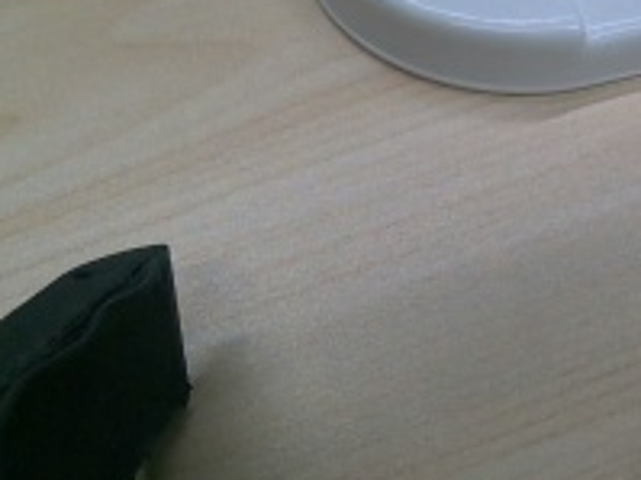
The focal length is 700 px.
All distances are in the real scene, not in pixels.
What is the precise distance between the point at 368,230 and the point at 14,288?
55 mm

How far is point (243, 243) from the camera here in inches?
4.47

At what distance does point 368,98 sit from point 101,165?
4.6 cm

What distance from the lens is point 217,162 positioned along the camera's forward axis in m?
0.121

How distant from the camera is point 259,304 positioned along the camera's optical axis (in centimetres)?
10.8

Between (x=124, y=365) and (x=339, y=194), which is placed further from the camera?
(x=339, y=194)

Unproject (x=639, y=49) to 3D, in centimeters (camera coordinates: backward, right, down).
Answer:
(-10.9, 5.3, -3.2)

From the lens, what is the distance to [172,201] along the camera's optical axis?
119mm

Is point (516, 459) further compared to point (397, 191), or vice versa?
point (397, 191)

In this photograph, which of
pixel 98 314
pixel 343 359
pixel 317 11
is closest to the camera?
pixel 98 314

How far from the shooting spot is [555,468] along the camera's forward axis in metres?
0.090

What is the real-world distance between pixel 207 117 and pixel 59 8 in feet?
0.135

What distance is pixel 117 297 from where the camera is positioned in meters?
0.081

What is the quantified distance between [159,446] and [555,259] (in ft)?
0.206

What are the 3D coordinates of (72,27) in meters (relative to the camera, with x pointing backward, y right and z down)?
(-0.140, -0.045, -0.040)

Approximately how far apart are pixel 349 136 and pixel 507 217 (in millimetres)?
30

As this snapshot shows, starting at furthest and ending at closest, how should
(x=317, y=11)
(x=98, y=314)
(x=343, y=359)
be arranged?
(x=317, y=11) → (x=343, y=359) → (x=98, y=314)

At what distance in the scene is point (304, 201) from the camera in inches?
4.52

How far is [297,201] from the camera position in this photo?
115 millimetres

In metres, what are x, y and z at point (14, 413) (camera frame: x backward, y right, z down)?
(-0.066, -0.026, 0.015)

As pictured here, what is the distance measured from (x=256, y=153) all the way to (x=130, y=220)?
0.074 ft

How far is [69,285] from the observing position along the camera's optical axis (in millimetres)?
83

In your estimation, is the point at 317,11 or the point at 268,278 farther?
the point at 317,11
